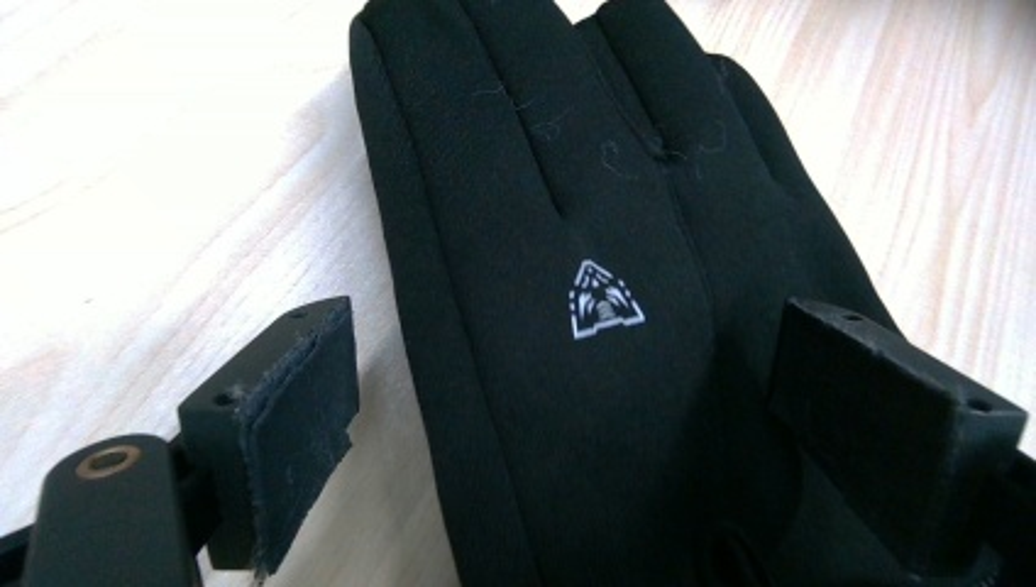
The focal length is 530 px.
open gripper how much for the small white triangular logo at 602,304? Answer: 0.4 inches
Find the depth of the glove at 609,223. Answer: 3.8 inches
